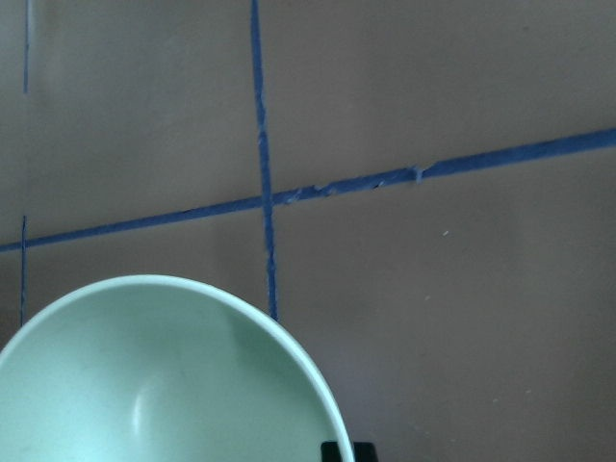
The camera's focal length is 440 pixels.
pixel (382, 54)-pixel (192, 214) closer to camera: pixel (382, 54)
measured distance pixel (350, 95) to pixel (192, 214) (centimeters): 18.0
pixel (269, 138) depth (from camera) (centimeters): 36.6
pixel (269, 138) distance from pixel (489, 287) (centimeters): 20.4
